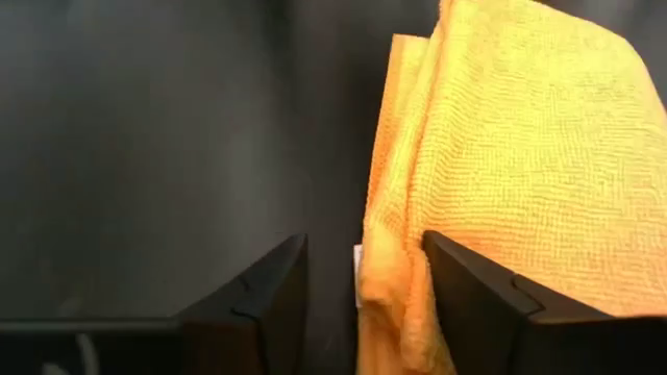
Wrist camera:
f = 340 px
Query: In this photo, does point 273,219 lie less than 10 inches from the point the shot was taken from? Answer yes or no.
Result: yes
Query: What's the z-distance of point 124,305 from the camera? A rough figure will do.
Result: about 4 inches
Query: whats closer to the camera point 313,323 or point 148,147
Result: point 313,323
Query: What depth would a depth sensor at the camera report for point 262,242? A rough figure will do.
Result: about 4 inches
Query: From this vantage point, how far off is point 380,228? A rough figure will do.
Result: about 4 inches
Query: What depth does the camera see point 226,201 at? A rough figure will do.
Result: about 4 inches
